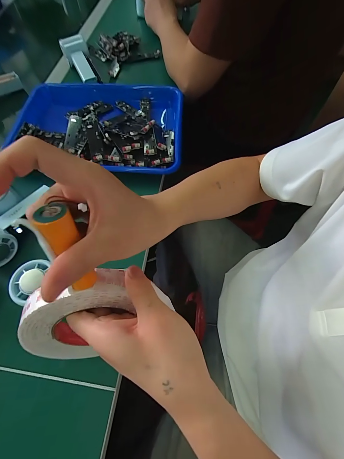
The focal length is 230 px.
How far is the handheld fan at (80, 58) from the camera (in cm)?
56.1
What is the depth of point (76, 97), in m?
0.450
